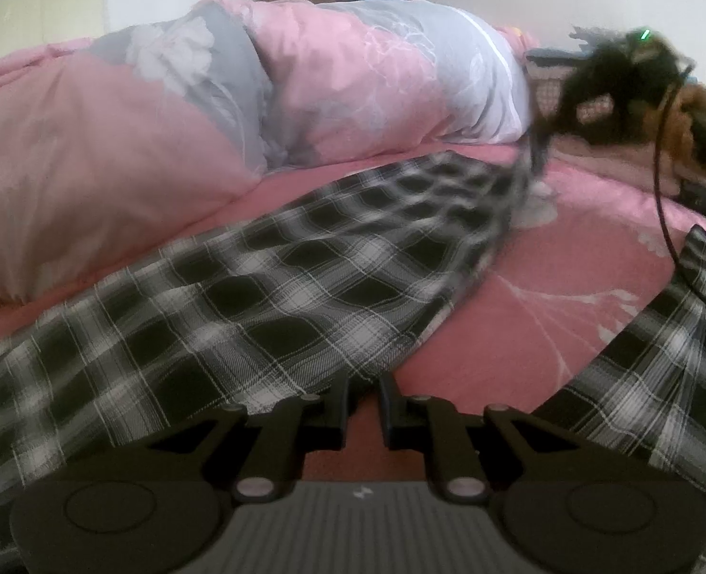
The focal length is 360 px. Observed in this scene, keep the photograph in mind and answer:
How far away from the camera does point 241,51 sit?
0.31 meters

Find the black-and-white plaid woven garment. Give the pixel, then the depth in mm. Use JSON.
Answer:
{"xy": [282, 277], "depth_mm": 254}

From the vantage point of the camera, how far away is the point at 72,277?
0.27 meters

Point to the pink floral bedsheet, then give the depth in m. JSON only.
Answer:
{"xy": [549, 277], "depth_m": 0.251}

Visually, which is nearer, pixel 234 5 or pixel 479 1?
pixel 234 5

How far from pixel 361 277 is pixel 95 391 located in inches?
7.65

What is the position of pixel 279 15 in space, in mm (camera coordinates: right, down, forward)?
(-82, -299, 305)

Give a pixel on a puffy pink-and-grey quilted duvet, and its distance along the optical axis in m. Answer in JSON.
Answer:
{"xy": [215, 92], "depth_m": 0.297}

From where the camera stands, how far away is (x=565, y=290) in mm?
235

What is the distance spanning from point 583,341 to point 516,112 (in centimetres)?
47.9

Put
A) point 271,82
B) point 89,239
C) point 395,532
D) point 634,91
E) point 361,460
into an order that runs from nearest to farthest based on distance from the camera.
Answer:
point 395,532 < point 361,460 < point 634,91 < point 89,239 < point 271,82

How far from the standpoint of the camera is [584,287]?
0.24 meters

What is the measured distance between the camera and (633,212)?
0.35 m

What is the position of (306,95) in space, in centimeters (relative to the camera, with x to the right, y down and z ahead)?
(-5.6, -22.7, 38.1)

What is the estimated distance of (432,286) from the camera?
0.24 m

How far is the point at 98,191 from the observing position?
0.24m

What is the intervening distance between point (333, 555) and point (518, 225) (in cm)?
34.2

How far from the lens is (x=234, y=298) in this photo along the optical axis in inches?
9.32

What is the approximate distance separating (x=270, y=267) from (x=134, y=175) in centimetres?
15.3
